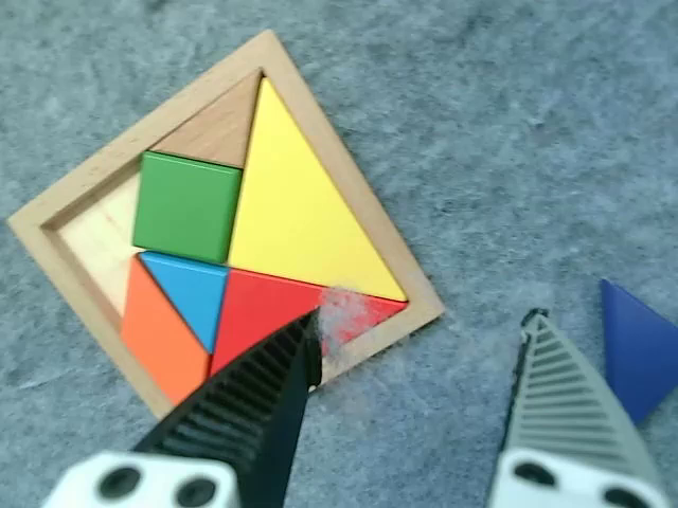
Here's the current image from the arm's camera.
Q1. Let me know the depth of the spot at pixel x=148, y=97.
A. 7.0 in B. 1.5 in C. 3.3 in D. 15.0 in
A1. A. 7.0 in

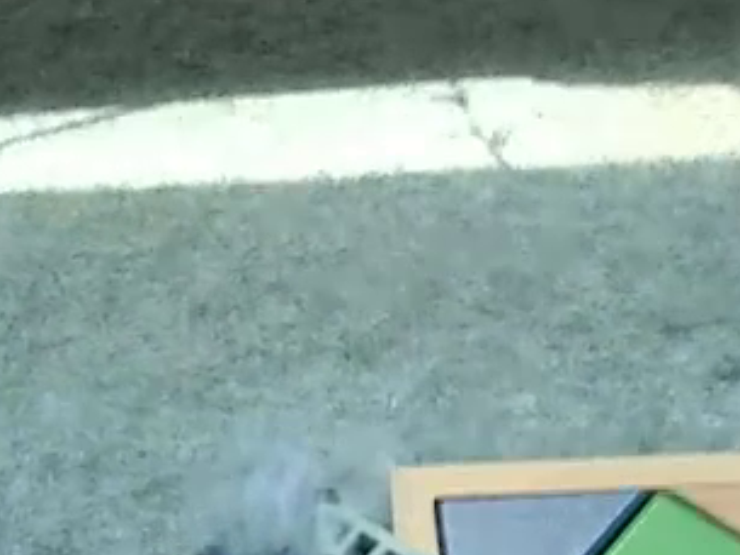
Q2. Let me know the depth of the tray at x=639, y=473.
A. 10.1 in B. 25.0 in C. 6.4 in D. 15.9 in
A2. A. 10.1 in

